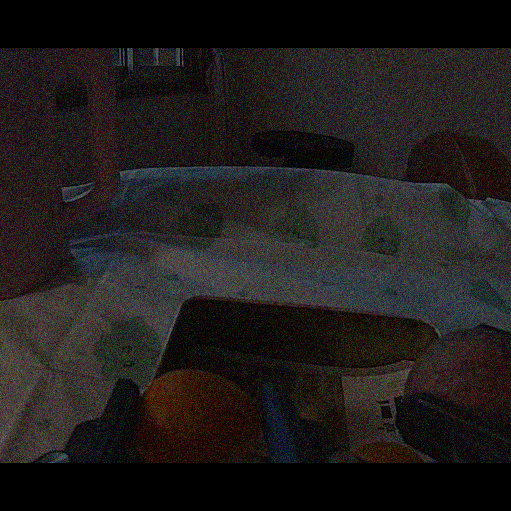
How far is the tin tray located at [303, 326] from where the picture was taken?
213mm
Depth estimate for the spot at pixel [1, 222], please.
246mm
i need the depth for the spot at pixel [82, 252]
344mm
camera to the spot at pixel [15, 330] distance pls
226mm
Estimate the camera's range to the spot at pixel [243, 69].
2357mm
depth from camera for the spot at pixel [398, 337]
211mm
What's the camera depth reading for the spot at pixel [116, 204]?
368mm
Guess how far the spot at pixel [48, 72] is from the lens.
243mm
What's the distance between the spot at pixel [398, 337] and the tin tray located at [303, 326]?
59mm
